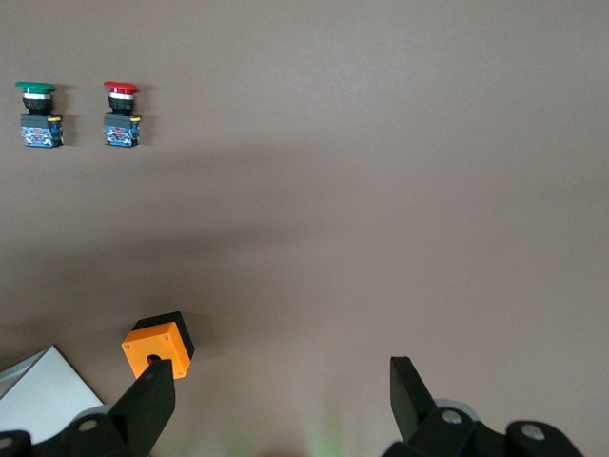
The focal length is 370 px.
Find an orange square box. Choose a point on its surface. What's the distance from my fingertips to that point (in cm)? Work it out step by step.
Where the fingertips would meet: at (282, 364), depth ~ 16.4 cm
Orange square box: at (147, 345), depth ~ 52.4 cm
Ahead = object depth - fingertip depth = 52.4 - 16.4 = 36.0 cm
Right of the fingertips ~ -21.8 cm
Down from the fingertips ~ 10.5 cm
Straight-line distance = sqrt(ahead**2 + right**2 + down**2) = sqrt(36.0**2 + (-21.8)**2 + 10.5**2) = 43.4 cm
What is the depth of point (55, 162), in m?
0.501
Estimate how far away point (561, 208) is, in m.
0.566
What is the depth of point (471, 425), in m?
0.100
